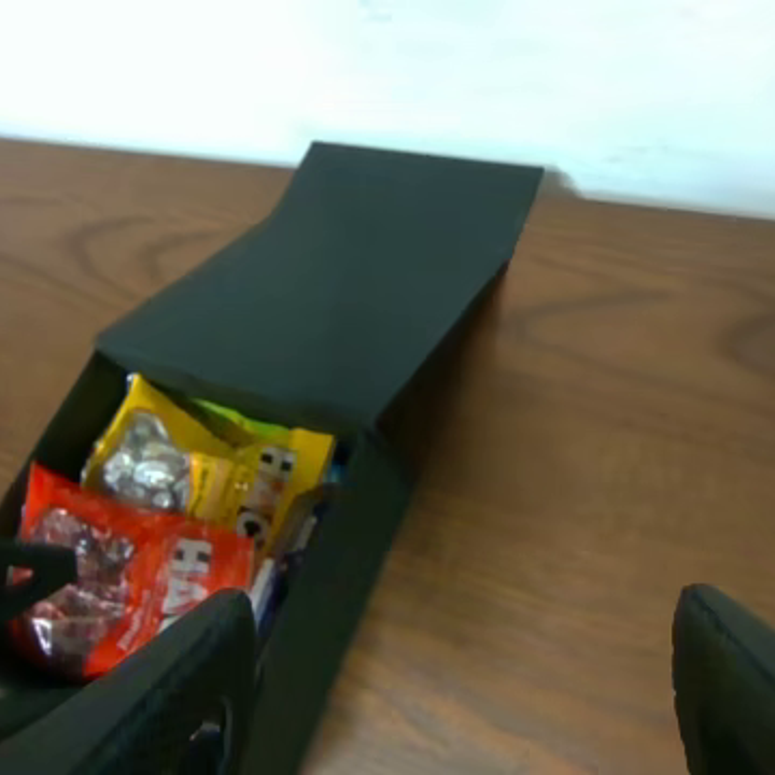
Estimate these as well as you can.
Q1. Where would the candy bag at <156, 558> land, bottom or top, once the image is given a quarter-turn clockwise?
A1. top

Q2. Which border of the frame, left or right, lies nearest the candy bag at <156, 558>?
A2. left

